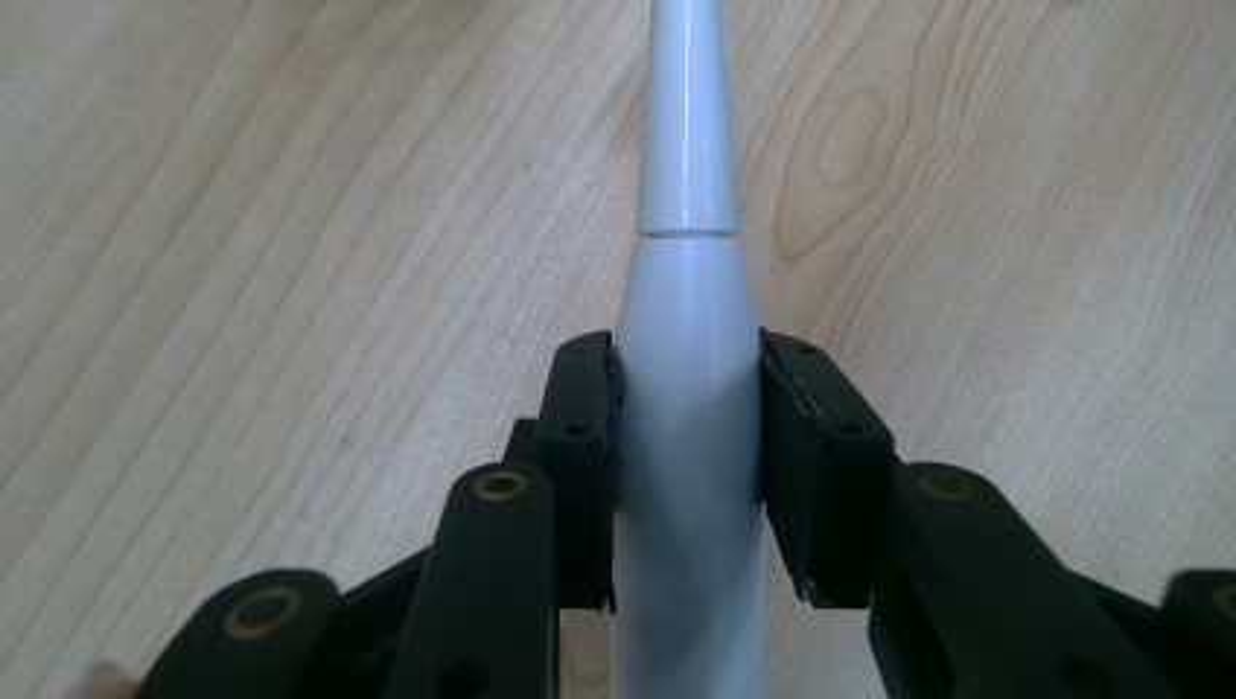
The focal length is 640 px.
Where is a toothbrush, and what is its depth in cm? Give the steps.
Position in the image: (689, 531)
Edges: (619, 349), (756, 349)
Span in pixels = 756 - 619 = 137 px
Physical span ≈ 2.0 cm
Distance from the camera = focal length * physical span / span in pixels = 640 * 2.0 / 137 = 9.3 cm
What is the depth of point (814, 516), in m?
0.074
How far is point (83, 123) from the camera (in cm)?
13.6
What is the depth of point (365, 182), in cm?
13.6
